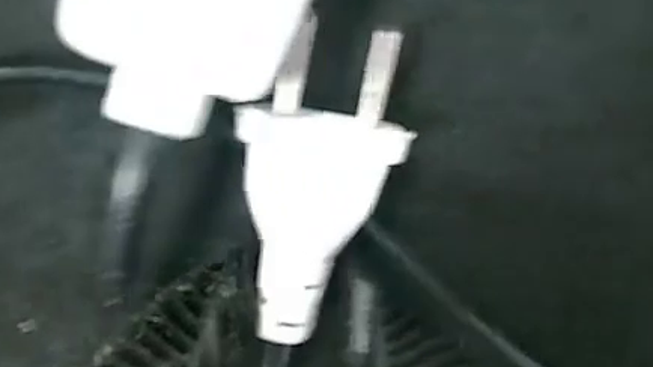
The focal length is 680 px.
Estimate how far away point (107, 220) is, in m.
0.107
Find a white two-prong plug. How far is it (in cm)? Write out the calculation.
Position in the image: (318, 164)
Endpoints: (245, 188), (387, 173)
Apparent size = √((387 - 245)² + (188 - 173)²) = 143 px
Real size ≈ 2.1 cm
Distance from the camera = focal length · real size / apparent size = 680 · 2.1 / 143 = 10.0 cm
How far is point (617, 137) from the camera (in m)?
0.103
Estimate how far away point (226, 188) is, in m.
0.106
